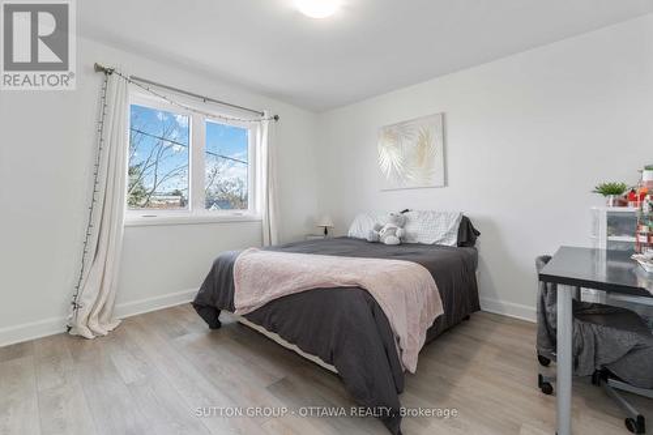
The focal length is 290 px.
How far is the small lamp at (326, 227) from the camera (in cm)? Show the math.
Edge pixels: (319, 218), (329, 233)
True span ~ 24.8 cm
Span in the image = sqrt((329 - 319)**2 + (233 - 218)**2) = 18 px
Distance = focal length * true span / span in the image = 290 * 24.8 / 18 = 399.6 cm
